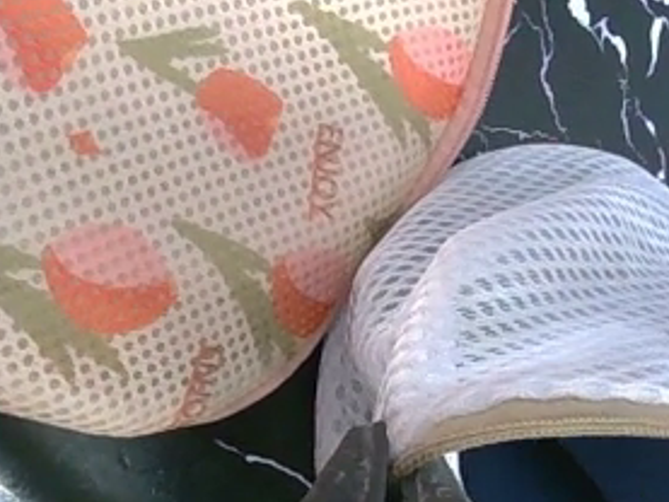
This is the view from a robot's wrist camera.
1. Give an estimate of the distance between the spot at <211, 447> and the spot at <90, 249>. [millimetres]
~65mm
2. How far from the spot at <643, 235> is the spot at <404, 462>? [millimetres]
~85mm
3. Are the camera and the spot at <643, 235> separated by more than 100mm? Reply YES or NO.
YES
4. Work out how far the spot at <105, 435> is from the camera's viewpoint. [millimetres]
~199mm
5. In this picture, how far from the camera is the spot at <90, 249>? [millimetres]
~188mm
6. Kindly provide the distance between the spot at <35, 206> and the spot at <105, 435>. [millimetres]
~51mm
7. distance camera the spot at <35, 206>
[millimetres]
~180mm
